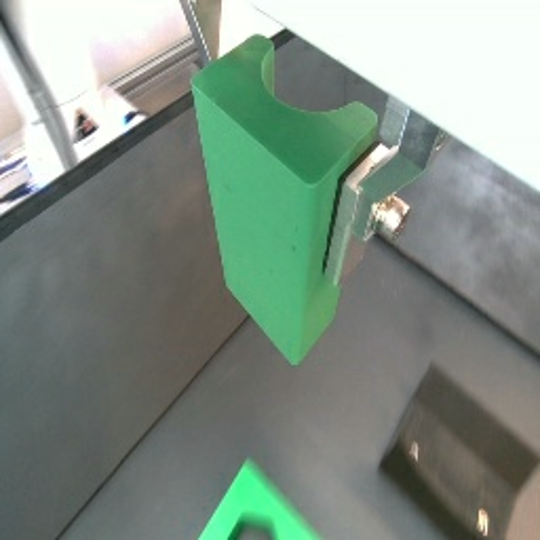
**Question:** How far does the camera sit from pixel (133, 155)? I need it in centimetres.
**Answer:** Pixel (133, 155) has a depth from the camera of 36.5 centimetres.

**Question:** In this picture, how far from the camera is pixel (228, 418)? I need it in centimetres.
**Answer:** In this image, the depth of pixel (228, 418) is roughly 38.9 centimetres.

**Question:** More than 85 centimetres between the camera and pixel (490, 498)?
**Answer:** No.

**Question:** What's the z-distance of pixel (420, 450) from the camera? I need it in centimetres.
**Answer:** Seen from the camera, pixel (420, 450) lies at a depth of 36.4 centimetres.

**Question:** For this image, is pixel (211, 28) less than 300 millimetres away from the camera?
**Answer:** Yes.

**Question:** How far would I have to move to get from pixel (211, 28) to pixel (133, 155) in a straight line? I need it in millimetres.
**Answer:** A straight line from pixel (211, 28) to pixel (133, 155) would be 260 millimetres long.

